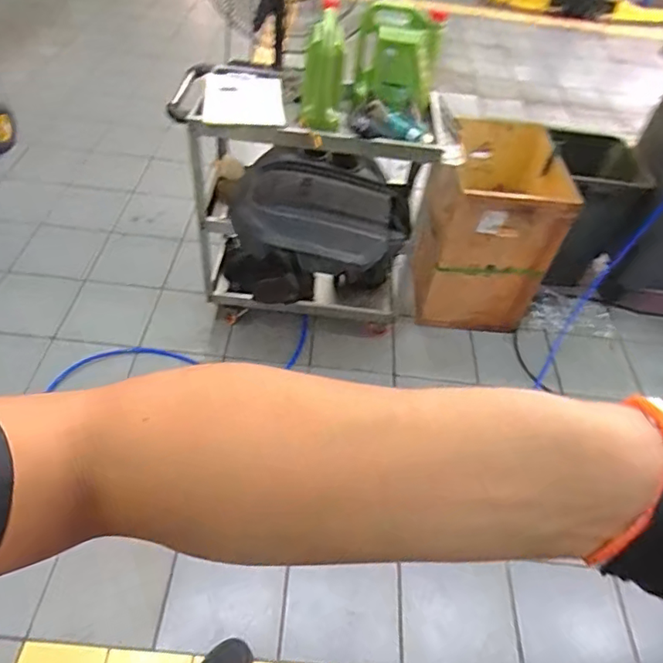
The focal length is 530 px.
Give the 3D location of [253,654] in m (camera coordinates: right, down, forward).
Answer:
(-0.197, 0.810, 1.326)

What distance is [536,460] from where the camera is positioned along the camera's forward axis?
7.04 inches

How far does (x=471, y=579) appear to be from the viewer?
1.53m

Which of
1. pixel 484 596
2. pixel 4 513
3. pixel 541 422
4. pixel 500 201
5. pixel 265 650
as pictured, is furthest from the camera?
pixel 500 201

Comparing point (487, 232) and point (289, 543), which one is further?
point (487, 232)

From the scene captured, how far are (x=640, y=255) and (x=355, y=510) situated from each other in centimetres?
236.6

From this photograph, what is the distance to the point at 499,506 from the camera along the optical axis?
0.613 ft

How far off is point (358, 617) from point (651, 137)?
2.08 metres

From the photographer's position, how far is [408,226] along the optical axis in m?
1.69

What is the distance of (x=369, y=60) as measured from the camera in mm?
1615

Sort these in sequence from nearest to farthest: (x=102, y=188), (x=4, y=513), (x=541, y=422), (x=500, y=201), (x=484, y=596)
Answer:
(x=541, y=422), (x=4, y=513), (x=484, y=596), (x=500, y=201), (x=102, y=188)

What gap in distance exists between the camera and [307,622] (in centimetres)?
136.6

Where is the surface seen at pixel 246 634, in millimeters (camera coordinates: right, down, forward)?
(-217, 774, 1354)

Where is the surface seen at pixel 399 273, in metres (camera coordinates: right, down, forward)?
(0.260, -0.225, 2.042)

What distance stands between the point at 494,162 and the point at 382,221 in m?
0.77

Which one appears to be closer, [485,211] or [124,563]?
[124,563]

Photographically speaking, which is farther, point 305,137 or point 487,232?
point 487,232

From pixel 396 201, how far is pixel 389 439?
5.502ft

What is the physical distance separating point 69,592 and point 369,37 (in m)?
1.76

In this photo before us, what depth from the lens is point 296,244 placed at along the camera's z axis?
1.56m

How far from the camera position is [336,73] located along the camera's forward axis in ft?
4.64

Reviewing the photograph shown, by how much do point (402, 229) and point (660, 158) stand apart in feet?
3.72

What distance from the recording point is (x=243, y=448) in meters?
0.23
